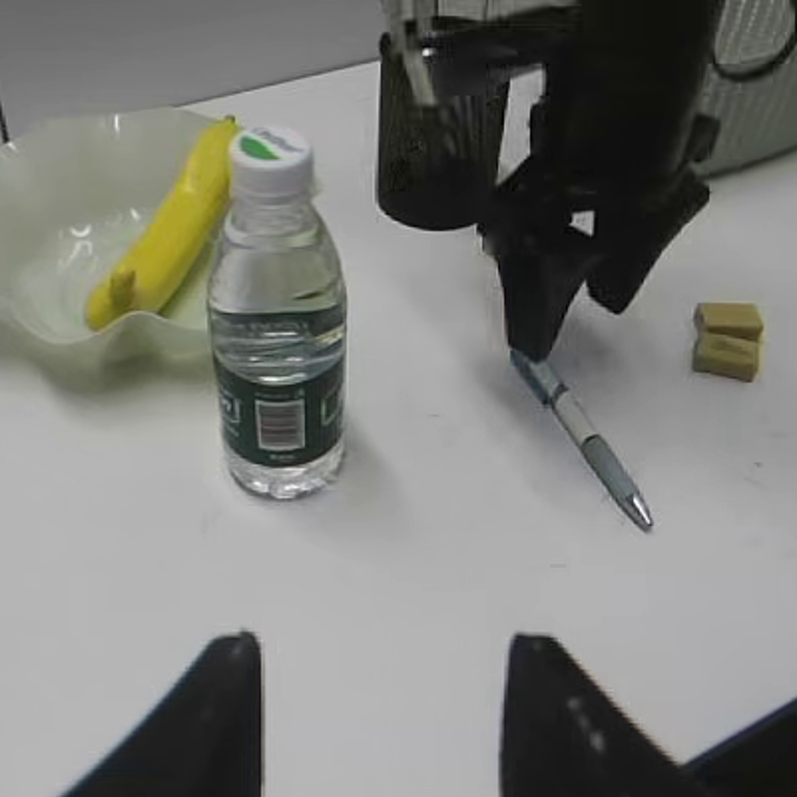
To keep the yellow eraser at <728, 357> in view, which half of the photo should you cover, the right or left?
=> left
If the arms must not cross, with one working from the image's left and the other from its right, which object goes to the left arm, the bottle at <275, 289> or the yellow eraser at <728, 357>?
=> the bottle
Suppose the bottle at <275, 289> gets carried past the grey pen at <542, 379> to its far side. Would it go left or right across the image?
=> right
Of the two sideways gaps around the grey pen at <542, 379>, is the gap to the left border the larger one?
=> yes
